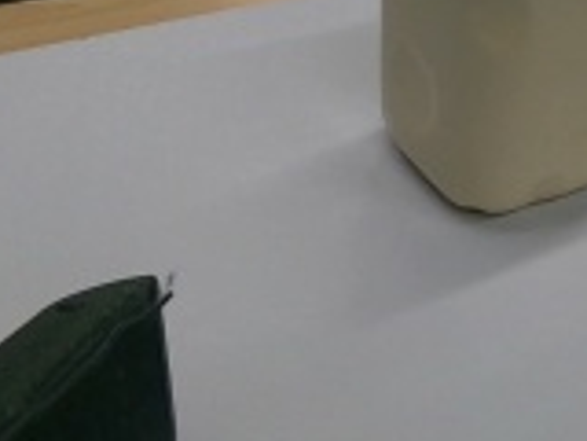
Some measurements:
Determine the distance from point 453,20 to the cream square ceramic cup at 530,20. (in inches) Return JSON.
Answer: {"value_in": 1.0}
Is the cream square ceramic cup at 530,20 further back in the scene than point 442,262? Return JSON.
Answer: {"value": false}
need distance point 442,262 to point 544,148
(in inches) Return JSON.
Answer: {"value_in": 2.1}
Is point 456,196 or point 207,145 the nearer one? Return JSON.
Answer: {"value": "point 456,196"}
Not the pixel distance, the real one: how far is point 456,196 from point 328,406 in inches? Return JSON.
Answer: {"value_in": 3.7}
